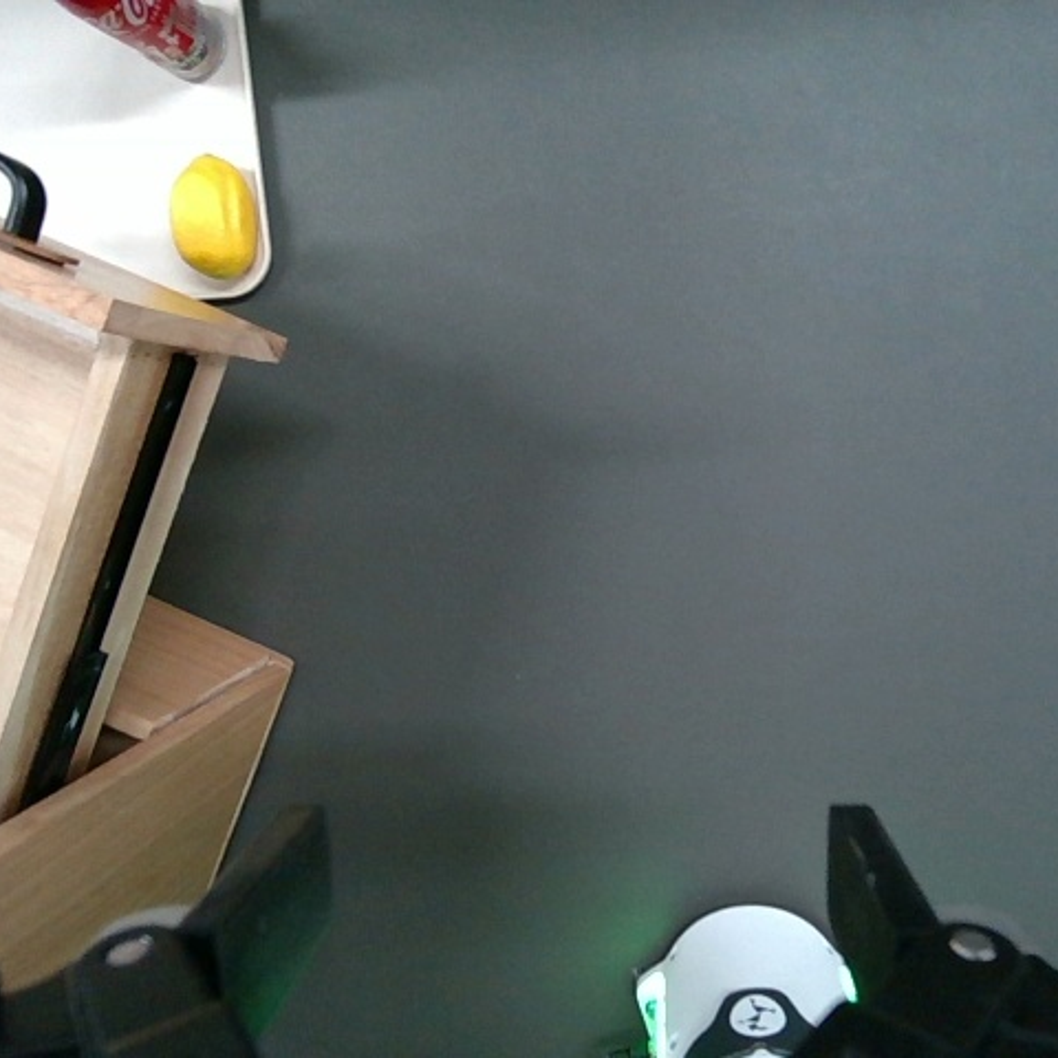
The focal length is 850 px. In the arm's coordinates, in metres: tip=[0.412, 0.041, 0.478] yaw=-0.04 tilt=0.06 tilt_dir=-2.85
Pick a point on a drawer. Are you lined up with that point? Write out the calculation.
Drawer: pixel (18, 486)
Where the gripper would land: (649, 504)
Gap right in the image ≈ -0.331 m
Gap up in the image ≈ 0.041 m
Image right, in the arm's axes = (cos(yaw), sin(yaw)) = (cos(-0.04), sin(-0.04)) = (0.999, -0.040)
Image up, in the arm's axes = (-sin(yaw), cos(yaw)) = (0.040, 0.999)
Move = gap right × image right + gap up × image up = -0.331 × (0.999, -0.040) + 0.041 × (0.040, 0.999) = (-0.329, 0.054) m
New position = tip + move = (0.412, 0.041) + (-0.329, 0.054) = (0.083, 0.095) m
Length of the move = √((-0.329)² + 0.054²) = 0.333 m
Lined up (within 0.02 m)? 0.333 ≥ 0.02, so no
